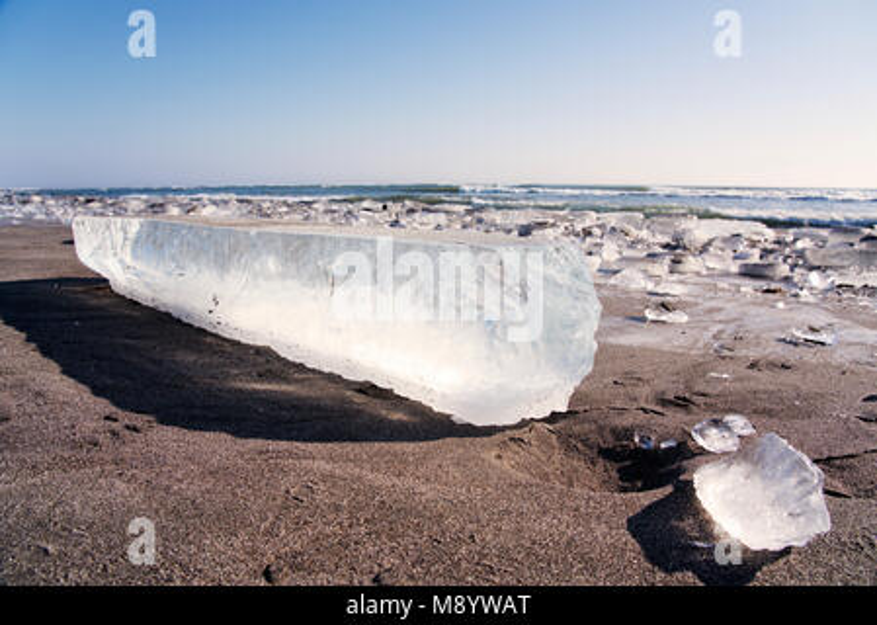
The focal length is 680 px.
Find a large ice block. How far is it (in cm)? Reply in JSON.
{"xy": [374, 303], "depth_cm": 94.9}
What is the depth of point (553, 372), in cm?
88.2
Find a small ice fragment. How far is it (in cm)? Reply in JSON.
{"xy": [764, 495], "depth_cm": 65.9}
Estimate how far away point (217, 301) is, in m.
1.226
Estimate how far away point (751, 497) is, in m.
0.662
